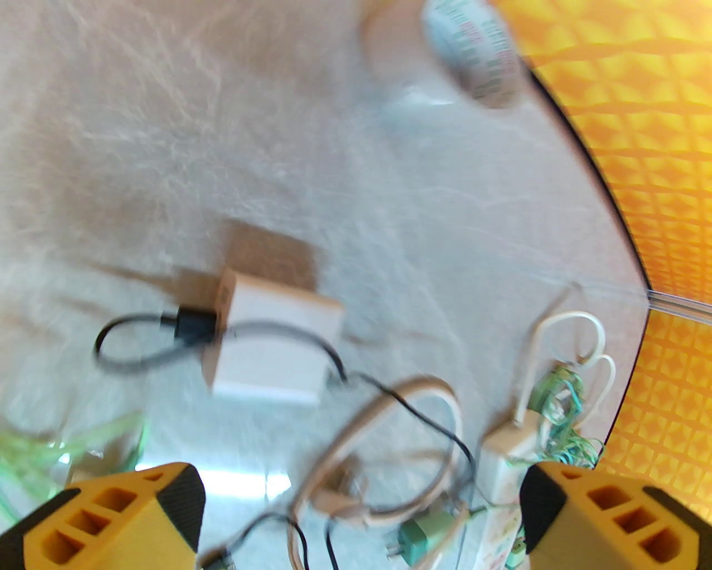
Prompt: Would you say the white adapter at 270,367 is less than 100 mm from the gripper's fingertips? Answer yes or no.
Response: Yes.

